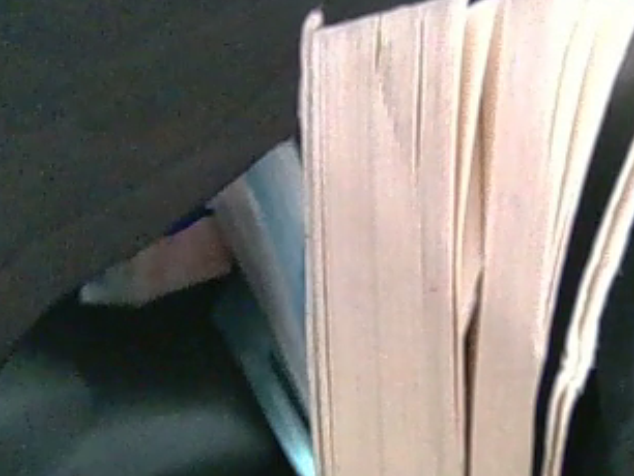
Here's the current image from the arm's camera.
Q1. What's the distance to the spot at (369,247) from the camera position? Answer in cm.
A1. 6.1 cm

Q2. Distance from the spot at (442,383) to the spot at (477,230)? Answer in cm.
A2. 1.2 cm

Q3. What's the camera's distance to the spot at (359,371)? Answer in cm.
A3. 6.2 cm

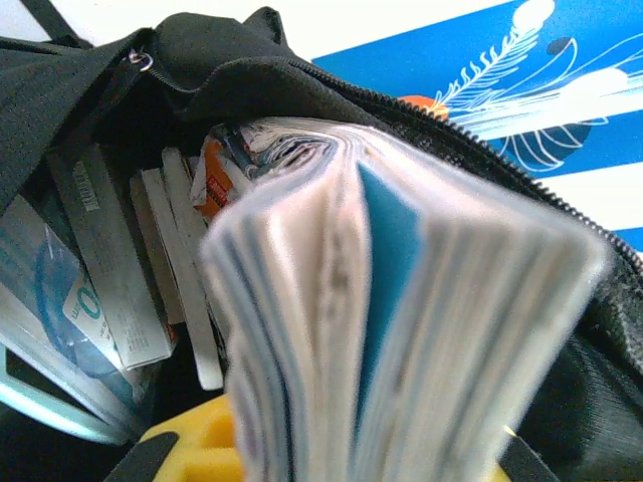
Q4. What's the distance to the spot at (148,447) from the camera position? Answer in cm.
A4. 5.9 cm

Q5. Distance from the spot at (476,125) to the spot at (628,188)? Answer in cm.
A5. 28.0 cm

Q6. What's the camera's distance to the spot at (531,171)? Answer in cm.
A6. 73.0 cm

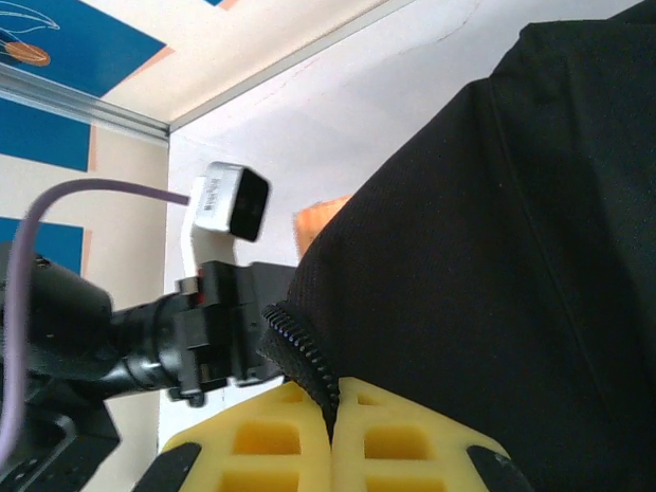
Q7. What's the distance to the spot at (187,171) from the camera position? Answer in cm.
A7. 80.8 cm

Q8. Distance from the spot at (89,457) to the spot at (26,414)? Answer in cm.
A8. 4.9 cm

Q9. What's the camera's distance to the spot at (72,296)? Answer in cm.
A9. 21.8 cm

